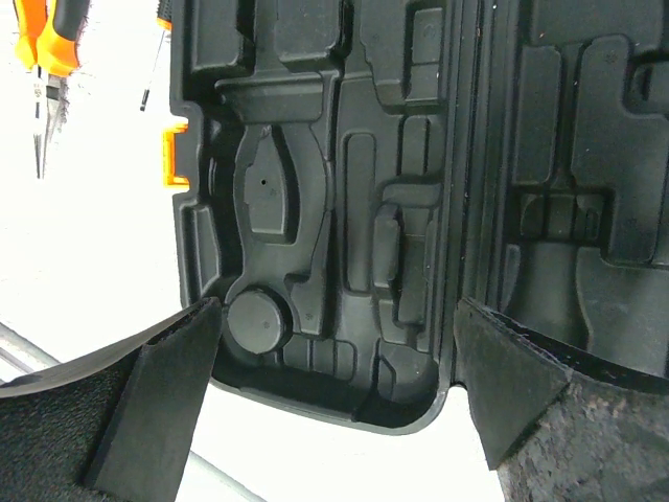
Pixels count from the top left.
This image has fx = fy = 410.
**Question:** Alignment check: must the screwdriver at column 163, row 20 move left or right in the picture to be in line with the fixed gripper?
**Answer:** right

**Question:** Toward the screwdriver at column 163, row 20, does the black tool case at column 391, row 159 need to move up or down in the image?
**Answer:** up

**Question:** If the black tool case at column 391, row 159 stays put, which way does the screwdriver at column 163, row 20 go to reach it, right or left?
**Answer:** right

